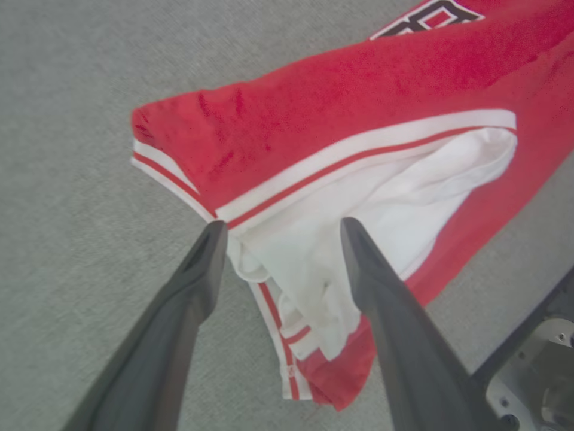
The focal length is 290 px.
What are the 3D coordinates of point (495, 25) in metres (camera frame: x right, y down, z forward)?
(0.131, -0.119, 0.168)

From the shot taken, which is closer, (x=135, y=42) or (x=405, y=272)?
(x=405, y=272)

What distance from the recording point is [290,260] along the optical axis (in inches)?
5.77

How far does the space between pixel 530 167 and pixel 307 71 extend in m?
0.149

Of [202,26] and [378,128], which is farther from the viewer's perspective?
[202,26]

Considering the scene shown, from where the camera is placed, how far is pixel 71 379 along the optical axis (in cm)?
15.4

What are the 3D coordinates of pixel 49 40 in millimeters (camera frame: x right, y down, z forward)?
(-151, -111, 180)

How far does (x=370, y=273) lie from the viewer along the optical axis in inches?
3.13

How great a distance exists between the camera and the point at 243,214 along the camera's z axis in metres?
0.150

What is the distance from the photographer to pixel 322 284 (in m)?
0.145

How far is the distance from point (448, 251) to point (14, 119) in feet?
0.873

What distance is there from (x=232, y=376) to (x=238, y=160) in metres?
0.115

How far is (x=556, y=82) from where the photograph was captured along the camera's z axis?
0.563ft

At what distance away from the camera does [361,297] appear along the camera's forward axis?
8.3 cm

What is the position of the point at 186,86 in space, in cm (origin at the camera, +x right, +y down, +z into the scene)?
(-5.9, -7.7, 17.2)

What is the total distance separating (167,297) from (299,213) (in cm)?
8.6

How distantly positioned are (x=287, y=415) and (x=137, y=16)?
10.00 inches

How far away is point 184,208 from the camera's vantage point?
16.4 cm

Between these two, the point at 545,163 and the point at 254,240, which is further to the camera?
the point at 545,163

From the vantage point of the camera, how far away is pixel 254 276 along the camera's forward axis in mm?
153

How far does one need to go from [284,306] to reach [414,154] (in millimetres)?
106
